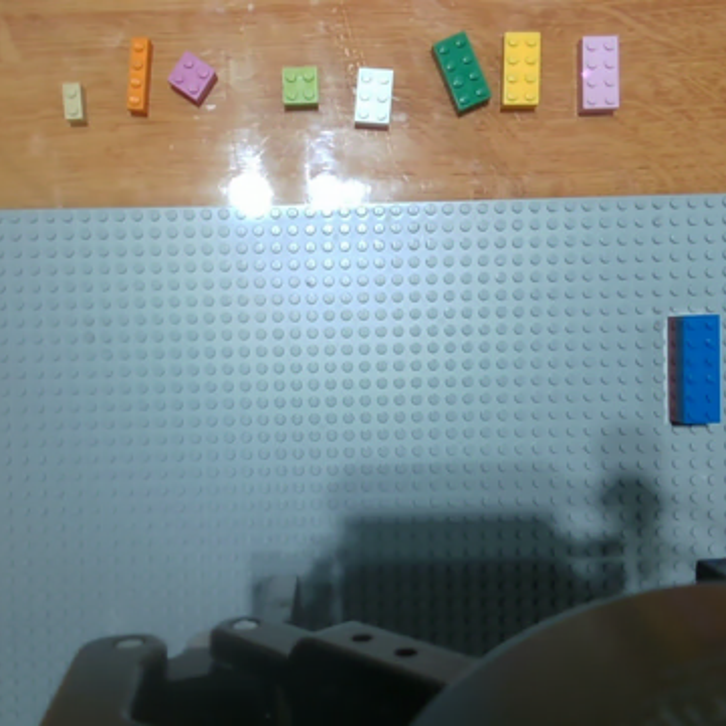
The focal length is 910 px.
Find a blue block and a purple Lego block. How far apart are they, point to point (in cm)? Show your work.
Blue block: at (694, 329), depth ~ 40.5 cm
Purple Lego block: at (192, 79), depth ~ 41.3 cm
Difference in the image plane ~ 25.1 cm
Depth difference = 41.3 - 40.5 = 0.8 cm
Distance = sqrt(difference in the image plane**2 + depth difference**2) = sqrt(25.1**2 + 0.8**2) = 25.1 cm
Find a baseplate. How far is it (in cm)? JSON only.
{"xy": [331, 396], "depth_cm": 42.4}
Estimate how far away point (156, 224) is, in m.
0.424
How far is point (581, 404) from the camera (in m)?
0.424
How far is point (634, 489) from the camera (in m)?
0.424
